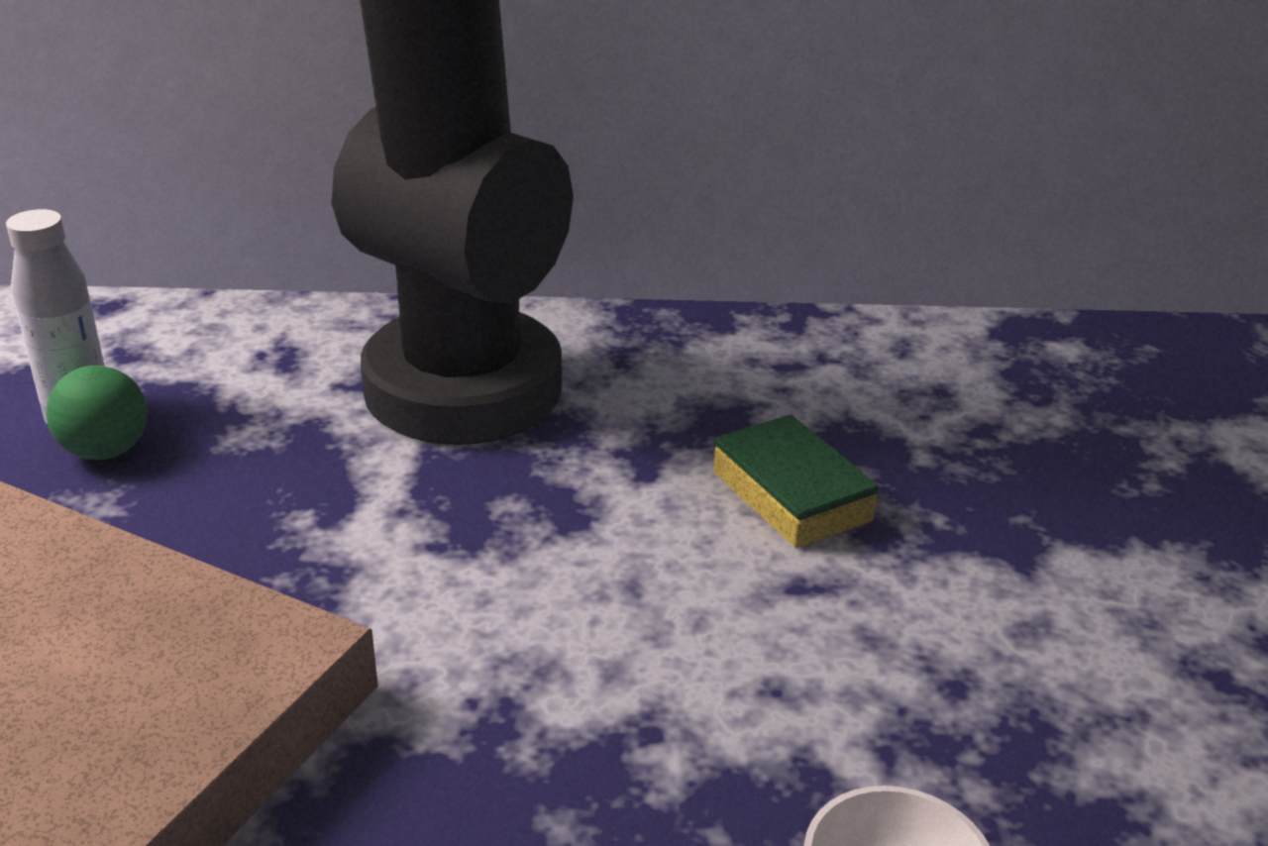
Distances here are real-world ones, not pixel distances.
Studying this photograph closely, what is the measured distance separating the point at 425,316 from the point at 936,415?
33.7cm

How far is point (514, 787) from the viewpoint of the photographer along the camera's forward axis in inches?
24.24

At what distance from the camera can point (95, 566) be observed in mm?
680

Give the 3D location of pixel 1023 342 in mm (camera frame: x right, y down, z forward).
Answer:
(280, -58, 975)

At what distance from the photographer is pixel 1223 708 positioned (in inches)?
26.31

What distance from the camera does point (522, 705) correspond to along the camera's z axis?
2.161 ft

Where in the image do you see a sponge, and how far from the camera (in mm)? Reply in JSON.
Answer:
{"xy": [794, 479], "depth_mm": 778}

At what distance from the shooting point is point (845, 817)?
58.6 centimetres

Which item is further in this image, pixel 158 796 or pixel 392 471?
pixel 392 471

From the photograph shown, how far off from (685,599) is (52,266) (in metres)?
0.42

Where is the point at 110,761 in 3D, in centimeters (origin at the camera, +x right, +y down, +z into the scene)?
(-22.1, 14.3, 57.2)

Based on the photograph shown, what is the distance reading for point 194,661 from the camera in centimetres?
62.4

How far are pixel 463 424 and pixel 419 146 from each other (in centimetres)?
17.3

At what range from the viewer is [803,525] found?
758 millimetres

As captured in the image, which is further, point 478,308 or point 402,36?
point 478,308

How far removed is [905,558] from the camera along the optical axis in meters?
0.76

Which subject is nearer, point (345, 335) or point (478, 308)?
point (478, 308)

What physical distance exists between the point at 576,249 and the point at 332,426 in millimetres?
238
